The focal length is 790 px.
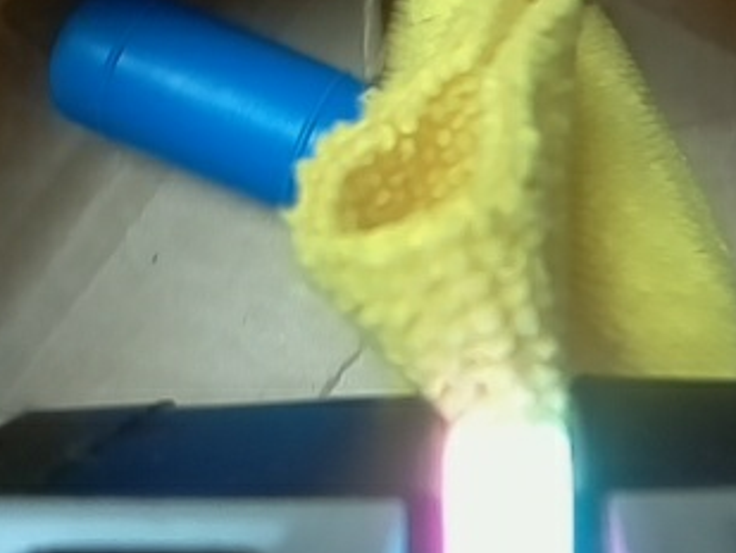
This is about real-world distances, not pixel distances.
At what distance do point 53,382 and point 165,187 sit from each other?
0.050 metres

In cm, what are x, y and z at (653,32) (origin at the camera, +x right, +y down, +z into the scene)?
(6.2, -5.3, 16.1)

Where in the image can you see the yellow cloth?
(494, 160)

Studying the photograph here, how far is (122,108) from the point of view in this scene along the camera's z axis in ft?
0.542

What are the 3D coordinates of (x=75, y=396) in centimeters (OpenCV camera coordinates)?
(-6.5, 2.6, 18.6)

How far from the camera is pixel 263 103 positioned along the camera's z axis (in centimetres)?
15.8

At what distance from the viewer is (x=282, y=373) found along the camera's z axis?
0.177m

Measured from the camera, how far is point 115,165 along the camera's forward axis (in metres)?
0.188

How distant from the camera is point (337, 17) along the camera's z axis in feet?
0.563

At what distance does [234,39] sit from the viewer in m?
0.162

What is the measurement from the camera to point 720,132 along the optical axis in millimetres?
158

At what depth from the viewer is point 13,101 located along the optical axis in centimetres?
17.0
